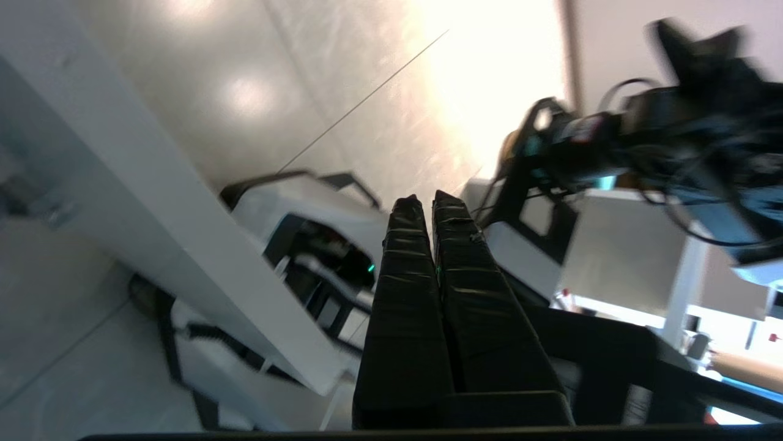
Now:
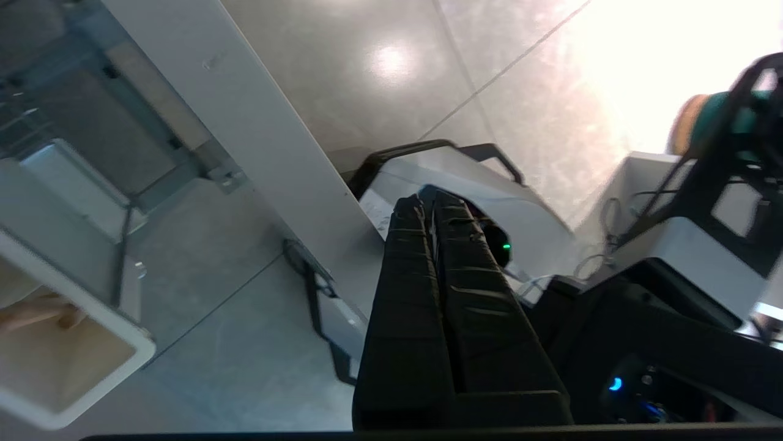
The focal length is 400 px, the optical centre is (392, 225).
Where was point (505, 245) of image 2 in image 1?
[369, 267]
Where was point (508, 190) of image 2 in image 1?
[367, 215]
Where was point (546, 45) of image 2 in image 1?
[391, 85]
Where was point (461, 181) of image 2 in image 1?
[322, 208]
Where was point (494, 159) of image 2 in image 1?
[352, 187]
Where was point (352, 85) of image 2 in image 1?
[203, 116]
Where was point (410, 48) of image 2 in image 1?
[263, 82]
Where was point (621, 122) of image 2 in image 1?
[459, 153]
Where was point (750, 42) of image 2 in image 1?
[543, 92]
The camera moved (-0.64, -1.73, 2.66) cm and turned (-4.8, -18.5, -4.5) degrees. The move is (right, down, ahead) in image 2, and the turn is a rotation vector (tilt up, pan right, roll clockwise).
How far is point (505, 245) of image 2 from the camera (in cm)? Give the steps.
In image 1: (369, 267)
Lens distortion: small
With the camera's turn undone = (369, 267) rotated by (4.8, 18.5, 4.5) degrees = (498, 237)
Shift in y = 237 − 245 = -8 px, too small to triangulate
Depth ≈ 88.0 cm
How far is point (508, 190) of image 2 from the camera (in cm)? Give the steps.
In image 1: (367, 215)
Lens distortion: small
With the camera's turn undone = (367, 215) rotated by (4.8, 18.5, 4.5) degrees = (501, 183)
Shift in x = 501 − 508 = -7 px, too small to triangulate
Depth ≈ 84.1 cm
